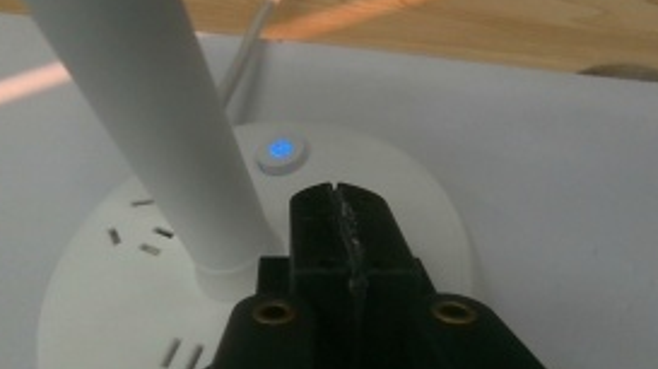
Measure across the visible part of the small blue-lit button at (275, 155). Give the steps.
Physical size ≈ 1.5 cm
Edges: (256, 155), (304, 155)
Size in the image = 304 − 256 = 48 px
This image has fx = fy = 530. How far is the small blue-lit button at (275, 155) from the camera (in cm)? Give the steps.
Depth = focal length × physical size ÷ size in the image = 530 × 1.5 ÷ 48 = 16.6 cm
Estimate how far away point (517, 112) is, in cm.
19.8
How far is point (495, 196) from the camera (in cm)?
17.3
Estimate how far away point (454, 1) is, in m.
0.298
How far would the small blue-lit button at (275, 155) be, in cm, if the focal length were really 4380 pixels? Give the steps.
Depth = focal length × physical size ÷ size in the image = 4380 × 1.5 ÷ 48 = 136.9 cm
